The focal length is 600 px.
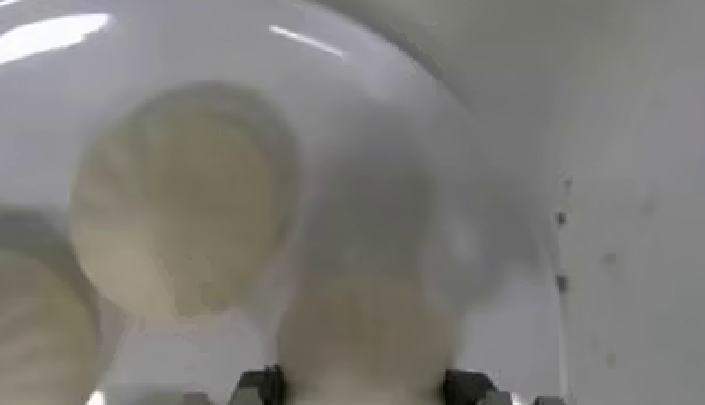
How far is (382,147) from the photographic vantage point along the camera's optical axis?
25.5 cm

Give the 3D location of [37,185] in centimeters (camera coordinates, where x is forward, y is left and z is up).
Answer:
(23.2, 12.4, 0.7)

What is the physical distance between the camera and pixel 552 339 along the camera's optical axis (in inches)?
10.36

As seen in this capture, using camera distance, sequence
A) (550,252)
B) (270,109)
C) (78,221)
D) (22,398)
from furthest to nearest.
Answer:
(550,252)
(270,109)
(78,221)
(22,398)

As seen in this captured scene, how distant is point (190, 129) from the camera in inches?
9.25

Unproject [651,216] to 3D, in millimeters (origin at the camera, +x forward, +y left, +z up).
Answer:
(289, -142, -7)

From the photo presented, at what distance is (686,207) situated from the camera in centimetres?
29.2

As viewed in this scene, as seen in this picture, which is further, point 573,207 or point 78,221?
point 573,207

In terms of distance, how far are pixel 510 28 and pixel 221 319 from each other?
0.183 metres

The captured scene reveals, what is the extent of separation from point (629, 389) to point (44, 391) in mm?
252

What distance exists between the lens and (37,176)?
232 mm

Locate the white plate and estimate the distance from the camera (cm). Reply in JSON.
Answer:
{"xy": [508, 197], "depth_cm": 26.1}

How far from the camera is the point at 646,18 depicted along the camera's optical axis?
0.969 ft

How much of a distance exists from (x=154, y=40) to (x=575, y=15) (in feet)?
0.624

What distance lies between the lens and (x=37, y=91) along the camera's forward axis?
22.8 centimetres

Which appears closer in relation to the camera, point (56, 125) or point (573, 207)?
point (56, 125)

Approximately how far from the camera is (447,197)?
259 mm

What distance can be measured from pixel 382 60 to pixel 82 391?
17.4 centimetres
